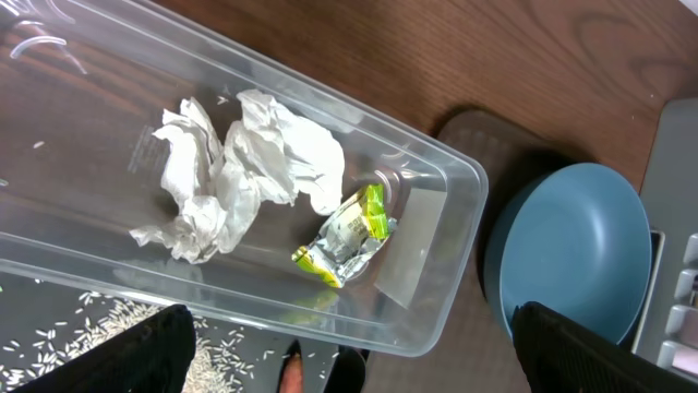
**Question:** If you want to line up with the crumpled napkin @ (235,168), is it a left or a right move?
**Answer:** Left for the crumpled napkin @ (235,168).

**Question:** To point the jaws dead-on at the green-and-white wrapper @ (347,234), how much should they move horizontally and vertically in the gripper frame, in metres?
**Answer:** The gripper should go 0.003 metres left and 0.086 metres down.

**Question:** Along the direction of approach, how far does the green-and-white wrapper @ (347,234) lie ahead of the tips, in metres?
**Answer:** 0.182 metres.

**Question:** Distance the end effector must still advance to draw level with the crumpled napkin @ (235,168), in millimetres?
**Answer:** 134 millimetres in the pointing direction.

